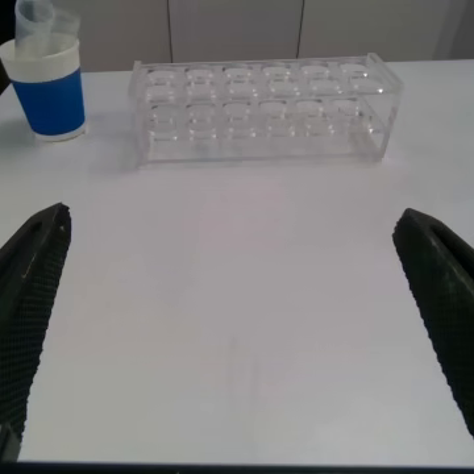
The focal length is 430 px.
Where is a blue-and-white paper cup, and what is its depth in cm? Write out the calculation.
Position in the image: (44, 77)
Opposite edges: (15, 92), (81, 86)
Apparent span = √((81 − 15)² + (92 − 86)²) = 66 px
Physical span ≈ 6.4 cm
Distance from the camera = focal length × physical span ÷ apparent span = 430 × 6.4 ÷ 66 = 41.7 cm
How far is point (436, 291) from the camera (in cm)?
9.9
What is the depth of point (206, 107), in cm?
37.6
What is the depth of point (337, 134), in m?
0.40
